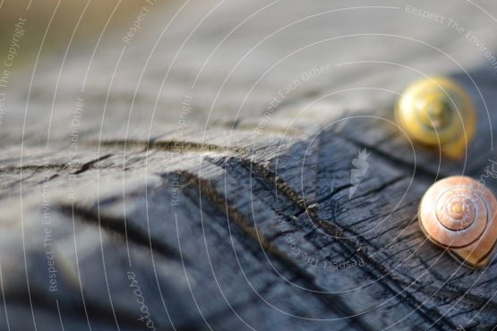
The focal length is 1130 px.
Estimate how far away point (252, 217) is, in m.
0.233
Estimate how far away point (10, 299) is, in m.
0.232
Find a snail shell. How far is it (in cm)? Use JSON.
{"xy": [461, 219], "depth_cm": 23.6}
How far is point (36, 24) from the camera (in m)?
0.299
